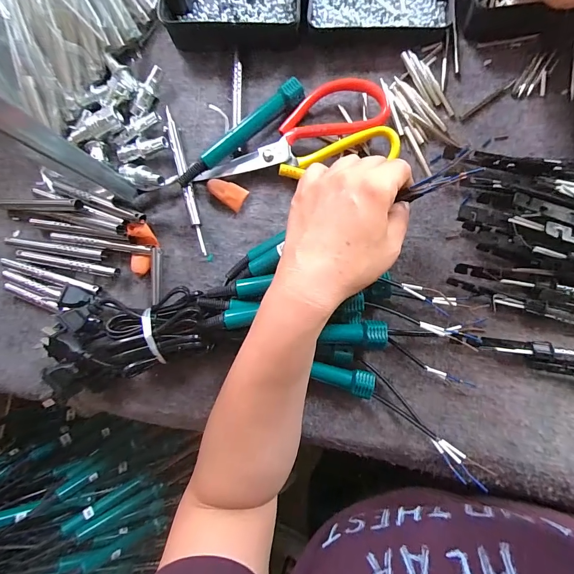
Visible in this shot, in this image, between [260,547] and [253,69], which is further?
[253,69]

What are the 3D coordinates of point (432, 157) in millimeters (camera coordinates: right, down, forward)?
(140, -125, 321)

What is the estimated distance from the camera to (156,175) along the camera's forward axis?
332 mm

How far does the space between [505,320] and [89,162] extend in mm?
389

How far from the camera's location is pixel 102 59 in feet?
1.107

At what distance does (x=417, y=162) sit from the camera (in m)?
0.324

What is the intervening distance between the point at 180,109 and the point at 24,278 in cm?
23.9

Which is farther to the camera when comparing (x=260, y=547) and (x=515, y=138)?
(x=515, y=138)

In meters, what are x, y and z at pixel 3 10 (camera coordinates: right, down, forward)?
(-0.244, -0.238, 0.286)

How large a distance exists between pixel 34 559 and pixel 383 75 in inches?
26.63

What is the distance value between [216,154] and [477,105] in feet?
0.842

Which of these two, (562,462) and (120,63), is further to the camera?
(120,63)

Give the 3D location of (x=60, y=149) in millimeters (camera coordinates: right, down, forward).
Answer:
(-163, -99, 240)

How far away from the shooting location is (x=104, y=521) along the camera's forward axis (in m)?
0.444

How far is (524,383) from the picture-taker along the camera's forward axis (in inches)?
12.09

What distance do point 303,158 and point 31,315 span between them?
330mm

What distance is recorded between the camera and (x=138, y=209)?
1.097 ft

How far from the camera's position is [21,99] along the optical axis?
0.312 meters

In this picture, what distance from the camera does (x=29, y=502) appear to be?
429 millimetres

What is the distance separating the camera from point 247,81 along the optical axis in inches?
13.53

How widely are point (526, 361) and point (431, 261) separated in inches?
4.97
